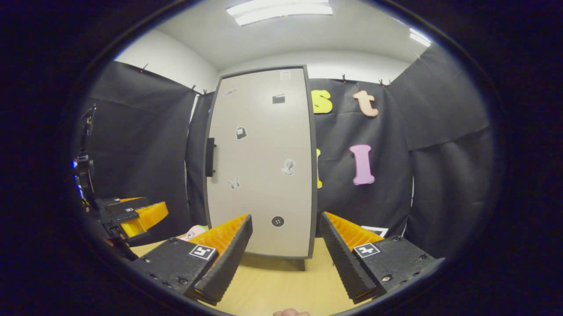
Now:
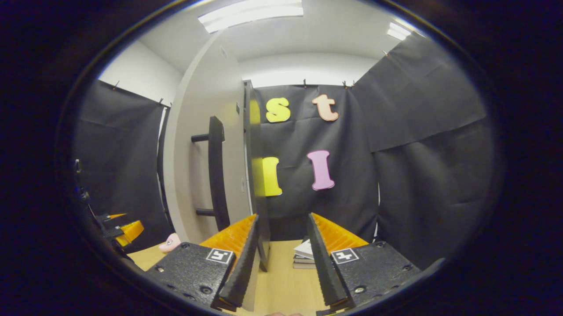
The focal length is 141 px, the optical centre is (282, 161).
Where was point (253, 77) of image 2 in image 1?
hidden
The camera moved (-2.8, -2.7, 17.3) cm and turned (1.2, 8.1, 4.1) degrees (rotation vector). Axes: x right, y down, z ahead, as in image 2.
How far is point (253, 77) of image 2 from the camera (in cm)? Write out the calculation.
Same point in image 1: hidden, so can't triangulate
Depth by eye ≈ 129.6 cm
